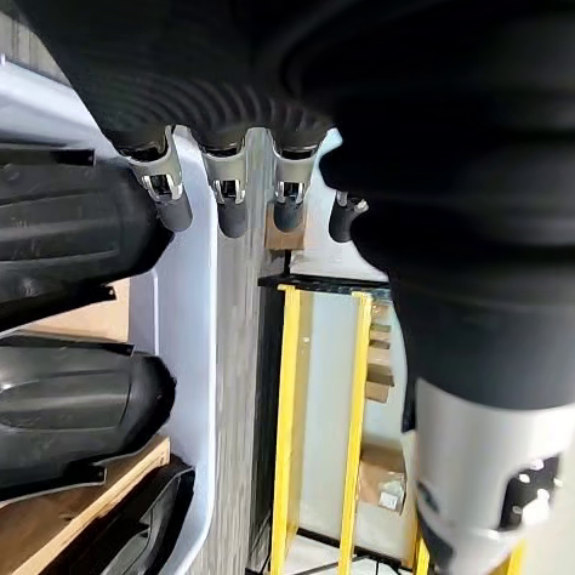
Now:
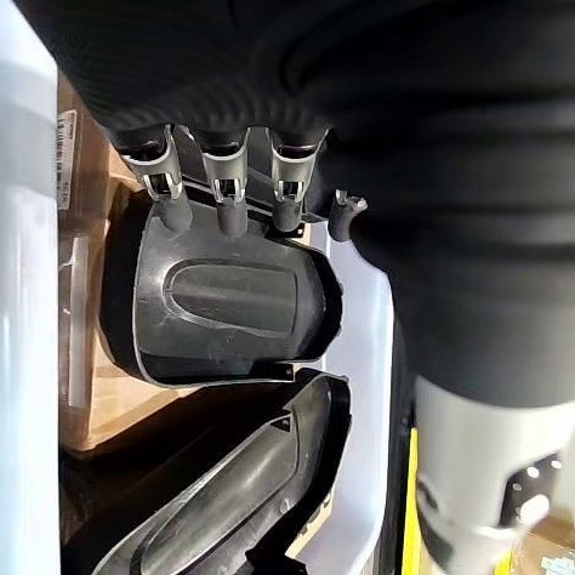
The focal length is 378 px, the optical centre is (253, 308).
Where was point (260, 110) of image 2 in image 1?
on the gripper
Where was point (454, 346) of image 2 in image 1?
on the gripper
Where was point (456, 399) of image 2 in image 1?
on the gripper
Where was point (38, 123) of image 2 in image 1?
out of view
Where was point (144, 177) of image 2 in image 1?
on the gripper
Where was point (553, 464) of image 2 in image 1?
on the gripper
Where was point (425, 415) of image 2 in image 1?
on the gripper
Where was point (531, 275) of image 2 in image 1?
on the gripper
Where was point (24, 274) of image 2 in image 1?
out of view
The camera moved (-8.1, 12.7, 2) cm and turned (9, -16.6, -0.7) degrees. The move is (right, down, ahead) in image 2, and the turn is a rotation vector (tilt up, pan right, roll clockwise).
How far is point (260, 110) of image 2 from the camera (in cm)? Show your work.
Same point in image 1: it moves with the camera, so can't triangulate
Depth ≈ 8.0 cm
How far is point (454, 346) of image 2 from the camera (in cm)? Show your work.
Same point in image 1: it moves with the camera, so can't triangulate
Depth ≈ 6.0 cm
